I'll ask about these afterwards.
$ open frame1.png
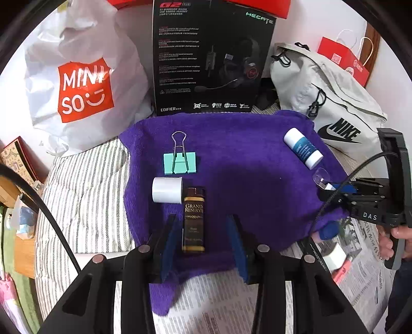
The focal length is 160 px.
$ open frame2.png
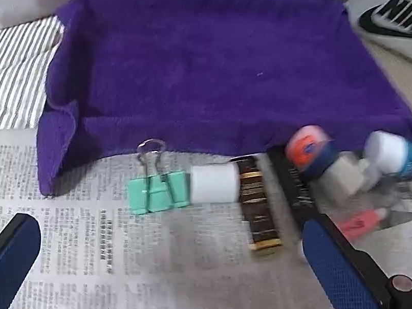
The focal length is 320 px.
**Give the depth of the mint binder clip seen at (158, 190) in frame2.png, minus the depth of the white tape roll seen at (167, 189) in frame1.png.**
5.5 cm

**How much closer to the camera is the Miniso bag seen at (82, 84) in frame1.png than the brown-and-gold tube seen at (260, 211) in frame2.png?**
9.0 cm

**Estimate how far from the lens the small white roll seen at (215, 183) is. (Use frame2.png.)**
21.1 cm

